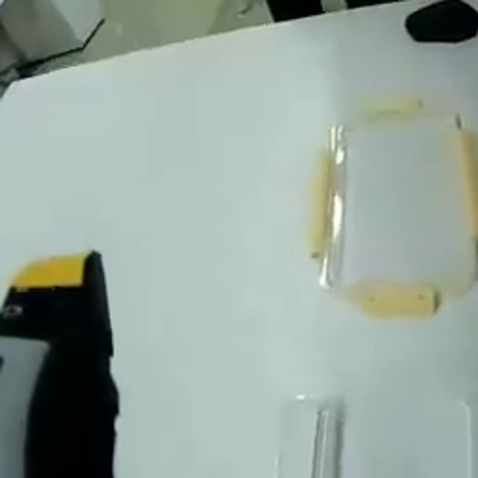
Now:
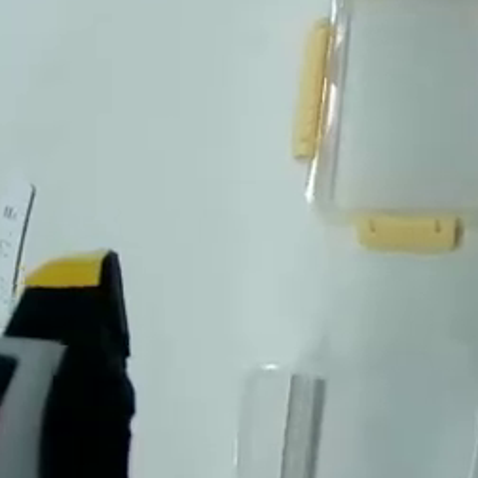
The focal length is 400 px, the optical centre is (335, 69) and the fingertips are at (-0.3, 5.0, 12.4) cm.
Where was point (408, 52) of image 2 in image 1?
[393, 168]
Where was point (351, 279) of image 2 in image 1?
[358, 340]
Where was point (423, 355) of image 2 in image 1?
[417, 393]
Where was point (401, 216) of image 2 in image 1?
[393, 289]
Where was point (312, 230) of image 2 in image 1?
[323, 306]
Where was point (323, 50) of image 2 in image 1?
[327, 173]
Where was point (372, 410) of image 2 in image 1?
[381, 437]
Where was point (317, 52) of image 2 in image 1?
[322, 174]
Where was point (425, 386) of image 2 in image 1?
[421, 417]
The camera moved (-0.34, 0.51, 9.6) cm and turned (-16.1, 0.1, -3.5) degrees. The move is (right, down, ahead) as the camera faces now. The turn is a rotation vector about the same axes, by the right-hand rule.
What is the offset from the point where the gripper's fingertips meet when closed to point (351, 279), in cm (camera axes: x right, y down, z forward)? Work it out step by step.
Match in image 1: (358, 340)
Lens distortion: too large to triangulate
Depth by eye: about 23.1 cm
Right of the camera: about 1.0 cm
Down from the camera: about 13.4 cm
From the fingertips = (right, down, depth) - fingertips = (1.0, 13.4, 23.1) - (-0.3, 5.0, 12.4) = (1.3, 8.4, 10.7) cm
If I closed now, would that point be between the fingertips? no
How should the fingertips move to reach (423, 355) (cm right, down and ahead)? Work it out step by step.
Match in image 1: (417, 393)
Lens distortion: too large to triangulate
Depth by eye: about 19.5 cm
Right of the camera: about 5.4 cm
Down from the camera: about 17.5 cm
From the fingertips = (right, down, depth) - fingertips = (5.4, 17.5, 19.5) - (-0.3, 5.0, 12.4) = (5.7, 12.5, 7.1) cm
If I closed now, would that point be between the fingertips? no
